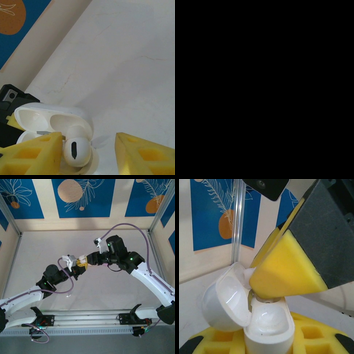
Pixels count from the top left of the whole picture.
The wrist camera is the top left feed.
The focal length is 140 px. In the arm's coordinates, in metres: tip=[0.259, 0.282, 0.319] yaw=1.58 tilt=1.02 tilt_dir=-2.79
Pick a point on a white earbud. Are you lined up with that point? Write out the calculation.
White earbud: at (75, 149)
Spot straight below the gripper: (151, 153)
Error right in the image ≈ -0.006 m
Error up in the image ≈ -0.007 m, after correcting for the viewing angle (in raw pixels, the point is above the landing spot)
Image right, in the arm's axes = (cos(yaw), sin(yaw)) = (cos(1.58), sin(1.58)) = (-0.009, 1.000)
Image up, in the arm's axes = (-sin(yaw), cos(yaw)) = (-1.000, -0.009)
Move = error right × image right + error up × image up = -0.006 × (-0.009, 1.000) + (-0.007) × (-1.000, -0.009) = (0.007, -0.006) m
New position = tip + move = (0.259, 0.282) + (0.007, -0.006) = (0.266, 0.276) m
Distance to move = √(0.007² + (-0.006)²) = 0.009 m
Lined up (within 0.02 m)? 0.009 < 0.02, so yes
